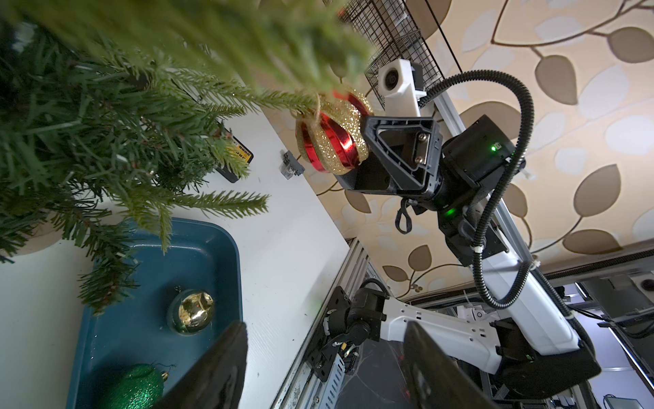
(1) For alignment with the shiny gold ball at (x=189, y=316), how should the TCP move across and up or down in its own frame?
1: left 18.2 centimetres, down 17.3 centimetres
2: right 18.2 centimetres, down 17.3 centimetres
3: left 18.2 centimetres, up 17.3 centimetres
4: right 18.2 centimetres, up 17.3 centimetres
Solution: 1
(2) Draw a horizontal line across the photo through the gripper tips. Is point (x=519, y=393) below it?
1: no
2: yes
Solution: 2
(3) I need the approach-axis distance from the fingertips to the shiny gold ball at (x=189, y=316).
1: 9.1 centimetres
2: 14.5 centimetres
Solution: 2
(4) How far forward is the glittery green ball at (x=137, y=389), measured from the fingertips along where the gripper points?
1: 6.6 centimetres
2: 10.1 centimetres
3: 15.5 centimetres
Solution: 1
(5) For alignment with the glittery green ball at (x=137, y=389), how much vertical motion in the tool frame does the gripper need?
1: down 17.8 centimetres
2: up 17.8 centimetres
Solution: 1
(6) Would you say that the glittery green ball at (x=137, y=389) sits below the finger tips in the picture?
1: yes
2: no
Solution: 1
